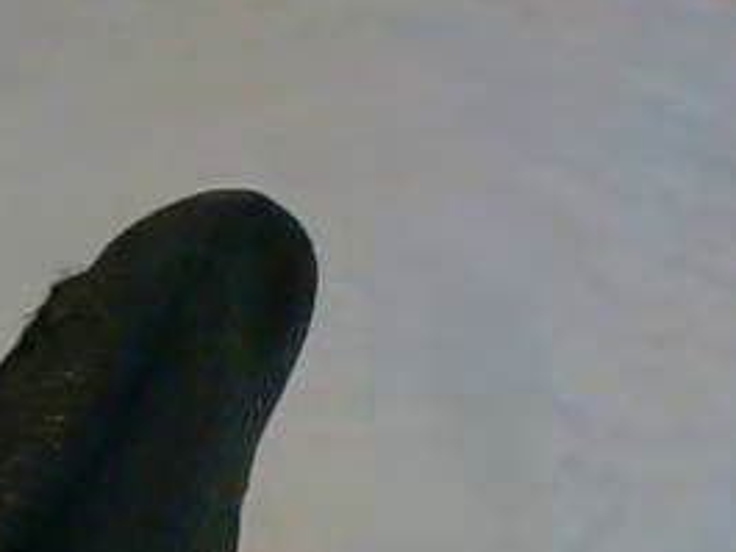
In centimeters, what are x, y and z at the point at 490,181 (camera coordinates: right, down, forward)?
(5.6, -4.2, 51.4)

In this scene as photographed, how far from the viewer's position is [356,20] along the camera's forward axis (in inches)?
25.69

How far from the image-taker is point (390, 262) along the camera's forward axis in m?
0.48

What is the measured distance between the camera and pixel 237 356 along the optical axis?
9.1 centimetres

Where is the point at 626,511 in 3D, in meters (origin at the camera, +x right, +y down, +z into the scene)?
(0.085, 0.078, 0.369)

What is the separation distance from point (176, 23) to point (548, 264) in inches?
12.00

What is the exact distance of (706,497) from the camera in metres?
0.37

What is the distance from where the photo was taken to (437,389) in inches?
16.43

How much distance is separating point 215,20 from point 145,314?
0.61 metres

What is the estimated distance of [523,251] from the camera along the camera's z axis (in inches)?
18.61

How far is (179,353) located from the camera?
80 millimetres

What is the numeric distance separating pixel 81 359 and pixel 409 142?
1.563 ft

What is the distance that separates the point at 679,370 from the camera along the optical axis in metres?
0.41

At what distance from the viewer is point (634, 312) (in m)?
0.44

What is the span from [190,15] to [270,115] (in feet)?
0.44

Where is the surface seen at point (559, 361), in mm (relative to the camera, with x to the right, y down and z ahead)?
(72, 33, 422)

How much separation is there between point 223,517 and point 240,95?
51.7 centimetres
